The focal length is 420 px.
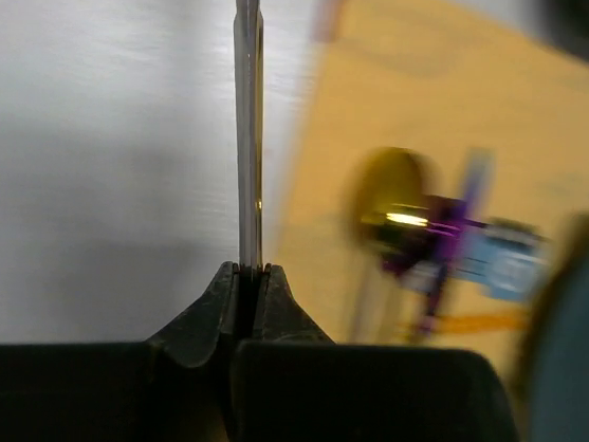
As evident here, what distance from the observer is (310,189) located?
0.21 m

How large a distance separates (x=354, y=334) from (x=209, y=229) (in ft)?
0.35

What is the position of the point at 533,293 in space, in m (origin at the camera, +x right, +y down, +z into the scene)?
(0.160, 0.049, 0.285)

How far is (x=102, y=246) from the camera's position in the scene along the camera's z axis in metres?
0.18

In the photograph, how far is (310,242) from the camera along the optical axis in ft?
0.70

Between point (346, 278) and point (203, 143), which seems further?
point (346, 278)

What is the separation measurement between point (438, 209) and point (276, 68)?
104mm

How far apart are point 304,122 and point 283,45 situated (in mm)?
35

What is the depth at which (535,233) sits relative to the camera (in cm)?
27.2

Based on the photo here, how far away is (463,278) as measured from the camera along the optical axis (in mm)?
260

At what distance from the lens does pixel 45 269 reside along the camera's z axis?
17.1 cm

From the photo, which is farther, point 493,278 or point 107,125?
point 493,278

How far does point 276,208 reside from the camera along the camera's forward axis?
20.3 centimetres

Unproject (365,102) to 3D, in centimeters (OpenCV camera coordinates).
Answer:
(3.4, -5.8, 20.6)

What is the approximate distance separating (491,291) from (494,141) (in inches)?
3.78

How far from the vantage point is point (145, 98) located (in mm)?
169

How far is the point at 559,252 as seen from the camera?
0.28m

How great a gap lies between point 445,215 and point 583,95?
0.13 metres

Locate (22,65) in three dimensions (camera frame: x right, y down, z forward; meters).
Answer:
(-0.102, -0.059, 0.150)

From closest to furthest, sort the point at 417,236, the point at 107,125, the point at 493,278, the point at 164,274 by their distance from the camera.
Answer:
the point at 107,125 < the point at 164,274 < the point at 417,236 < the point at 493,278

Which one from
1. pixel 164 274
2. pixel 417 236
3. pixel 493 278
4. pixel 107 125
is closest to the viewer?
pixel 107 125

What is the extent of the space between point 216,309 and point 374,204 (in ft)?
0.43

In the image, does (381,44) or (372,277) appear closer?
(381,44)
